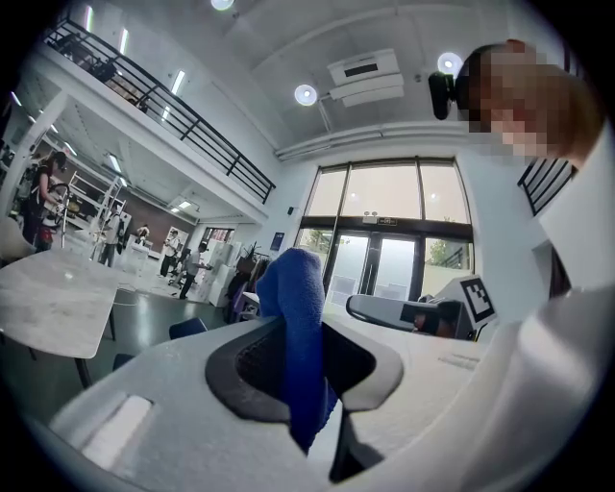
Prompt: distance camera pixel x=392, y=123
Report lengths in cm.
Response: 245.0 cm.

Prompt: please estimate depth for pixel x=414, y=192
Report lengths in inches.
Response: 97.6 in.

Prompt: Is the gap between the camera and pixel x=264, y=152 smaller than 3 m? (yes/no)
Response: No.

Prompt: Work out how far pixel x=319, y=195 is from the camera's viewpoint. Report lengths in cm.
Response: 372.3 cm.

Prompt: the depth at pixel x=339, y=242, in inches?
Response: 114.2 in.

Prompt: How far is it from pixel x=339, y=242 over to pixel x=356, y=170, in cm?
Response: 206.7 cm.

